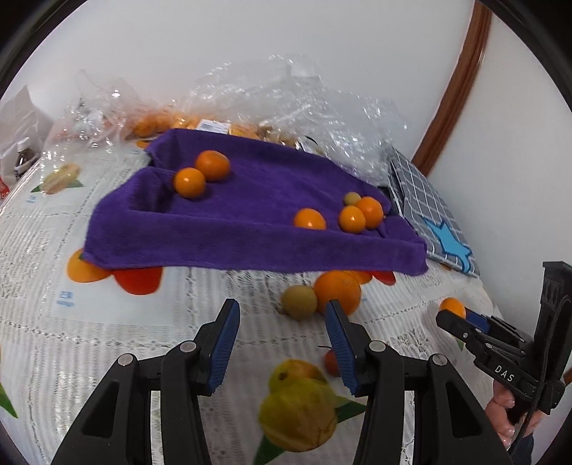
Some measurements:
(1) Now determine: the blue star at (451,246) or the purple towel at (239,226), which is farther from the camera?
A: the blue star
B: the purple towel
Solution: A
(2) how wide the small brownish-green round fruit at (299,299) is?
A: 25 millimetres
B: 48 millimetres
C: 13 millimetres
Solution: A
